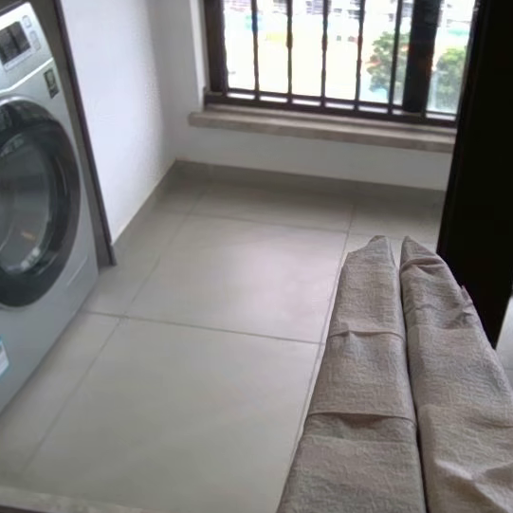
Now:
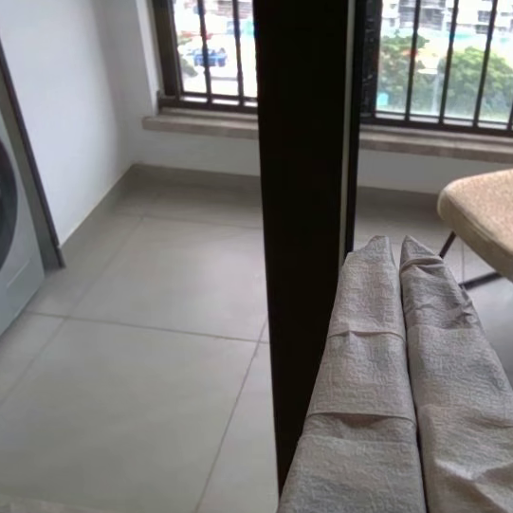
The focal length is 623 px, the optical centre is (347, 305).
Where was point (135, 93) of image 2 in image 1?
[181, 89]
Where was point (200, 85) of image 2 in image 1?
[247, 82]
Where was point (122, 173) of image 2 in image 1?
[167, 169]
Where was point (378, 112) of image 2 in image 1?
[429, 112]
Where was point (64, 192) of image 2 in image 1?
[116, 188]
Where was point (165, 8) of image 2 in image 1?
[215, 5]
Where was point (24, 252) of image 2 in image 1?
[83, 250]
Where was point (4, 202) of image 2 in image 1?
[69, 199]
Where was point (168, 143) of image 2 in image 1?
[213, 140]
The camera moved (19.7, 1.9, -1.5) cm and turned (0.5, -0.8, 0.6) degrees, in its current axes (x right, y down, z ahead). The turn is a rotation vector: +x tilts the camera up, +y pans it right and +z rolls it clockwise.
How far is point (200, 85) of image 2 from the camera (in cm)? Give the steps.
Same point in image 1: (247, 82)
Lens distortion: small
Corrected for the turn = (247, 82) rotated by (-0.5, 0.8, -0.6) degrees = (254, 90)
Shift in x = 254 - 200 = 54 px
Pixels from centre = 254 - 347 = -93 px
Depth = (focal length * move right - pixels from centre * move ahead) / shift = (623 * 19.7 - (-93) * (-1.5)) / 54 = (12273.1 - 139.5) / 54 = 12133.6 / 54 = 224.7 cm
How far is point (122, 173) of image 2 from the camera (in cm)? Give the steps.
Same point in image 1: (167, 169)
Lens distortion: small
Corrected for the turn = (167, 169) rotated by (-0.5, 0.8, -0.6) degrees = (175, 177)
Shift in x = 175 - 122 = 53 px
Pixels from centre = 175 - 347 = -172 px
Depth = (focal length * move right - pixels from centre * move ahead) / shift = (623 * 19.7 - (-172) * (-1.5)) / 53 = (12273.1 - 258) / 53 = 12015.1 / 53 = 226.7 cm
